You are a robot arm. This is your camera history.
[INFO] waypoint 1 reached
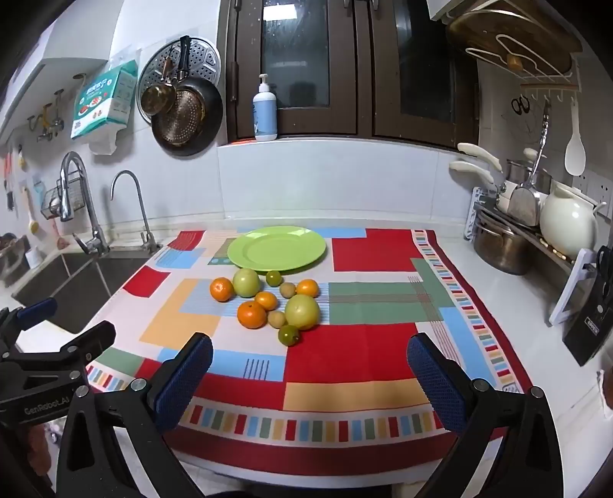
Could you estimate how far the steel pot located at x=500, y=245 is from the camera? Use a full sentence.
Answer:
The steel pot located at x=500, y=245 is at a depth of 43.6 centimetres.
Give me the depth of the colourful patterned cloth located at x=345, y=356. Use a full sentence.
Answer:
The range from the camera to the colourful patterned cloth located at x=345, y=356 is 28.3 centimetres.
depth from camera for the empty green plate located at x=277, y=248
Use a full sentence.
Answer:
From the viewpoint of this photo, the empty green plate located at x=277, y=248 is 54.3 centimetres away.
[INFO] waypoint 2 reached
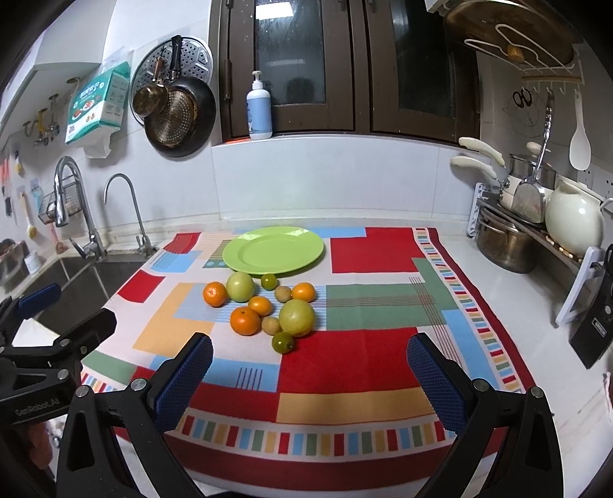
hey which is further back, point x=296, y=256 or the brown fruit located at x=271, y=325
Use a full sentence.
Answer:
Of point x=296, y=256 and the brown fruit located at x=271, y=325, the more remote from the camera is point x=296, y=256.
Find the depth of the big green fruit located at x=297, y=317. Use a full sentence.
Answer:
In this image, the depth of the big green fruit located at x=297, y=317 is roughly 29.4 centimetres.
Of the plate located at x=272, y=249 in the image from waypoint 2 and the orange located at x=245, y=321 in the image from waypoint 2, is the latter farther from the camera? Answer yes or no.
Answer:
no
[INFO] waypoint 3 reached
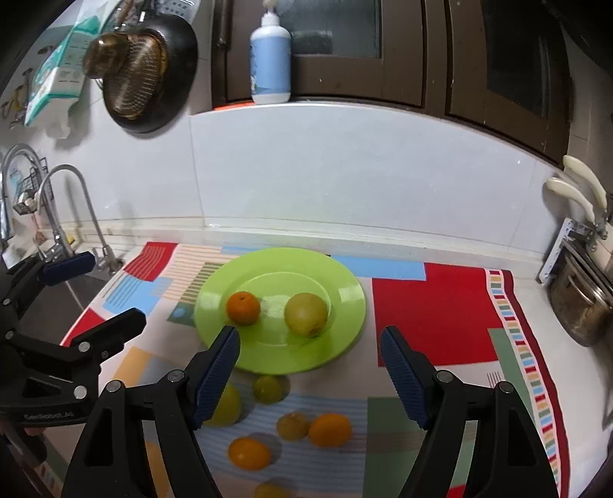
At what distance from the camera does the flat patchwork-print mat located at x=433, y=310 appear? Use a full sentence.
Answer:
The scene depth at the flat patchwork-print mat located at x=433, y=310 is 29.5 centimetres.
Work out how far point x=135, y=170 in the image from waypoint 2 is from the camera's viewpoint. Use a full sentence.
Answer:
The distance between the lens and point x=135, y=170 in the image from waypoint 2 is 53.6 centimetres.
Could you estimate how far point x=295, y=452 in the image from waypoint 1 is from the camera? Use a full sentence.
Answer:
Relative to the camera, point x=295, y=452 in the image from waypoint 1 sits at a depth of 17.4 centimetres.
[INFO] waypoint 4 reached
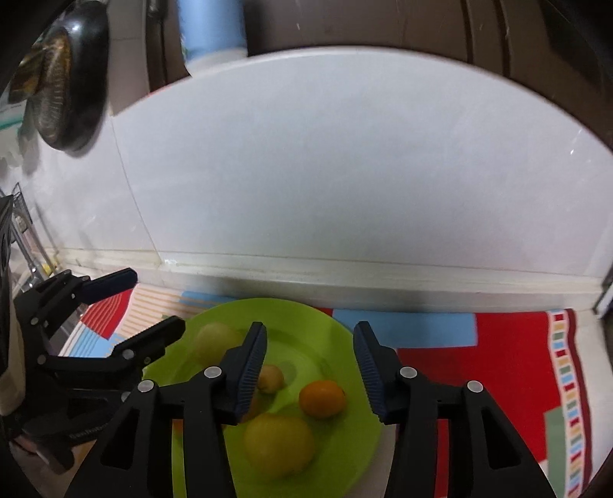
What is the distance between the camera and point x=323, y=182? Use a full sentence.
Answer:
Point x=323, y=182 appears at a camera distance of 17.9 centimetres.
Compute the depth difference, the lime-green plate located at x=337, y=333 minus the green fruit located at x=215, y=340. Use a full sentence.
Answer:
Subtracting the depth of the green fruit located at x=215, y=340 from that of the lime-green plate located at x=337, y=333 gives 3.1 centimetres.
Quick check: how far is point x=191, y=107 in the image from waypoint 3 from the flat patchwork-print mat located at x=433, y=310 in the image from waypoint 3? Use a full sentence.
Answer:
The flat patchwork-print mat located at x=433, y=310 in the image from waypoint 3 lies at a distance from point x=191, y=107 in the image from waypoint 3 of about 48.0 centimetres.
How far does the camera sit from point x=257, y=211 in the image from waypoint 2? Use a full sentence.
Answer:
The distance from the camera to point x=257, y=211 in the image from waypoint 2 comes out to 60.6 centimetres.
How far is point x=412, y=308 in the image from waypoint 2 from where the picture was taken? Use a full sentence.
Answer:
Point x=412, y=308 in the image from waypoint 2 appears at a camera distance of 34.6 centimetres.
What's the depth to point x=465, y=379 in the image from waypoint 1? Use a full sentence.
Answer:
From the lens, point x=465, y=379 in the image from waypoint 1 is about 6.4 centimetres away.
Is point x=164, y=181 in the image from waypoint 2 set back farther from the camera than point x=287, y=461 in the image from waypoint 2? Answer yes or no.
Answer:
yes
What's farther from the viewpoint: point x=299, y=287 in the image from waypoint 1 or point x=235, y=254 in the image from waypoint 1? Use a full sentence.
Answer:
From the camera's viewpoint, the farther of point x=299, y=287 in the image from waypoint 1 and point x=235, y=254 in the image from waypoint 1 is point x=235, y=254 in the image from waypoint 1.
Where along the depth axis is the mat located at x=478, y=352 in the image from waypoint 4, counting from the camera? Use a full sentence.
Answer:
The image puts the mat located at x=478, y=352 in the image from waypoint 4 at a depth of 18.1 centimetres.
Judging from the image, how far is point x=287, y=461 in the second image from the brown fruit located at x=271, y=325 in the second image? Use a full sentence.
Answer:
A straight line from point x=287, y=461 in the second image to the brown fruit located at x=271, y=325 in the second image would be 17.9 centimetres long.
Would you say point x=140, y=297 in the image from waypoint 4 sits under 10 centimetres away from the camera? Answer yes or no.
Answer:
no
